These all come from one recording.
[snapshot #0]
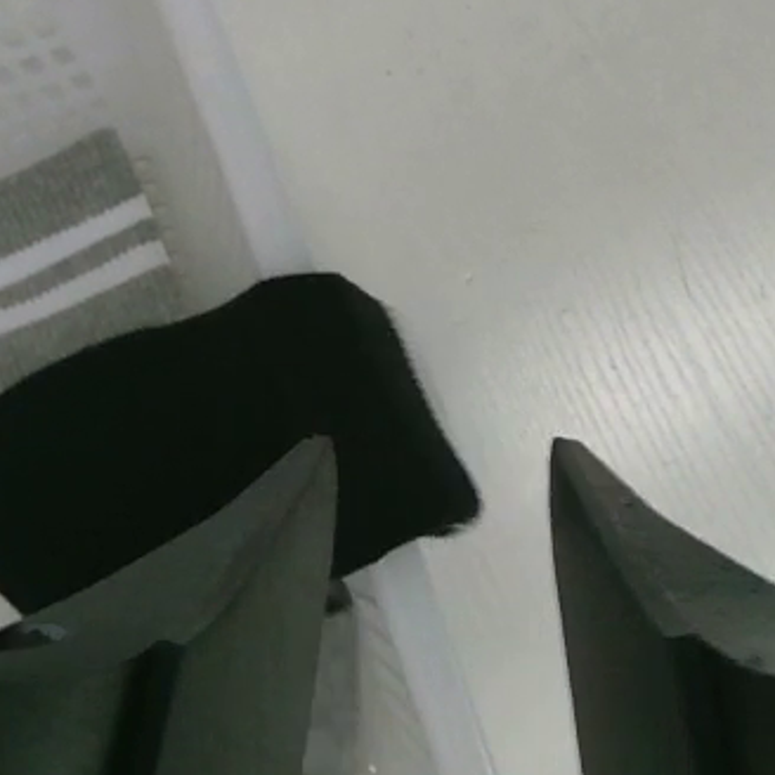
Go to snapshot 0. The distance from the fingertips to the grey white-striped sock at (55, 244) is 241 mm.
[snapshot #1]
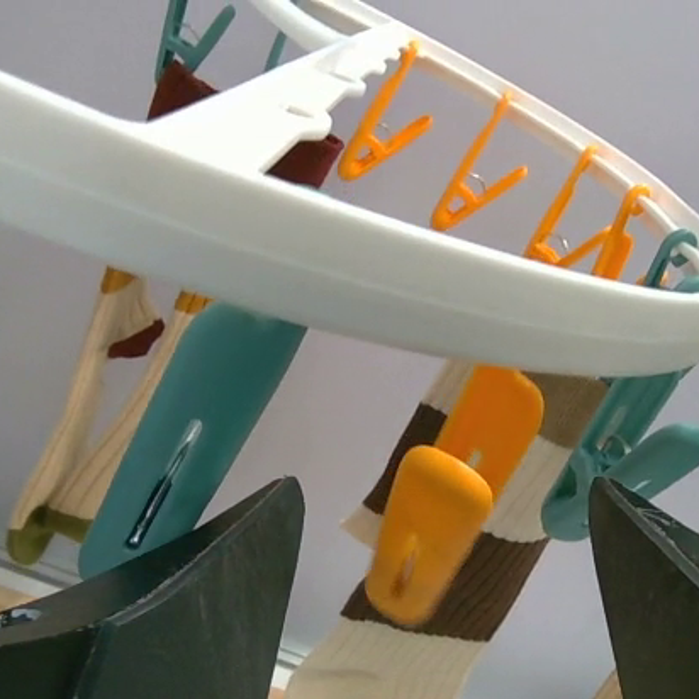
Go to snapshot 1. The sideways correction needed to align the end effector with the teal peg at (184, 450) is 43 mm left.
